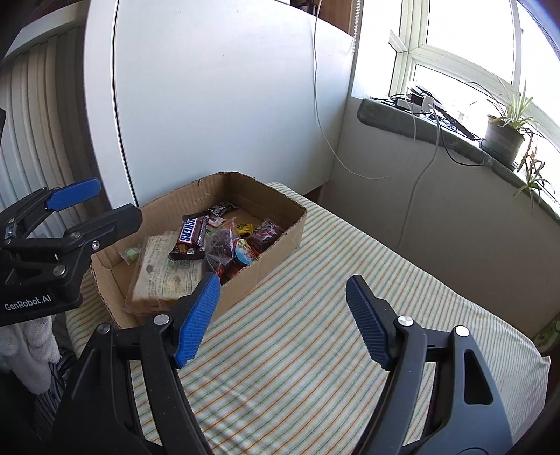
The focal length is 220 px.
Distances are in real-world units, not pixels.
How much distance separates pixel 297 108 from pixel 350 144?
26.3 centimetres

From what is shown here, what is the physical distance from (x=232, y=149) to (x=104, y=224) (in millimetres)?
312

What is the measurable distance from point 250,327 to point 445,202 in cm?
58.7

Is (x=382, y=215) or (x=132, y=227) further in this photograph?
(x=382, y=215)

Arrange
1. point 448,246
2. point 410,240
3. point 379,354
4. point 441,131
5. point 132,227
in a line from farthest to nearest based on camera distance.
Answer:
point 410,240 → point 448,246 → point 441,131 → point 132,227 → point 379,354

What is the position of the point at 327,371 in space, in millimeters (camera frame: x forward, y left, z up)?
(174, -46, -152)

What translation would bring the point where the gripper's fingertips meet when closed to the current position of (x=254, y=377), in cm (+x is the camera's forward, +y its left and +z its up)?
(3.3, 2.6, -11.0)

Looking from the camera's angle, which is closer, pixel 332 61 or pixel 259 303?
pixel 259 303

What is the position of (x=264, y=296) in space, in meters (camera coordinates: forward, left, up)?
(0.240, 0.020, -0.088)

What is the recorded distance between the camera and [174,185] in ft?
1.02

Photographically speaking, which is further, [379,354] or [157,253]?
[157,253]

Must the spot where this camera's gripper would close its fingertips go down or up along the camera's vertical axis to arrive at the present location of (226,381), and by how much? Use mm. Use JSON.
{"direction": "down", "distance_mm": 114}

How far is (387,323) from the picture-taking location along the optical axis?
0.230ft

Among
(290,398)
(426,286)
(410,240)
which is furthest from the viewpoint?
(410,240)

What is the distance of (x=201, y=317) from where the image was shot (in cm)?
8.4

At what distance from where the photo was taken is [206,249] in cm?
21.9

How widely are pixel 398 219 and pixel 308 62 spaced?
51.4 centimetres

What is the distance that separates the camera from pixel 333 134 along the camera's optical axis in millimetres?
611

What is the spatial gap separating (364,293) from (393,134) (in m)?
0.58

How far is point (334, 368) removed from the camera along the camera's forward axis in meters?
0.18

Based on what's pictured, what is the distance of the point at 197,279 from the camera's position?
0.620 ft

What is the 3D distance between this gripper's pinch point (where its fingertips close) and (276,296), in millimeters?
124

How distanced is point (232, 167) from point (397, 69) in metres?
1.18

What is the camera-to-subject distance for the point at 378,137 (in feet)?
1.82

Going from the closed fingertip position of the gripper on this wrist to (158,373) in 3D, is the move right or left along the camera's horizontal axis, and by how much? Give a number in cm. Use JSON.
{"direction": "left", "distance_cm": 3.8}

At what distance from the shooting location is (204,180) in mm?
320

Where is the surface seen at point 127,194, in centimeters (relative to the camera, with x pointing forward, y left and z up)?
(24.5, 21.7, 3.7)
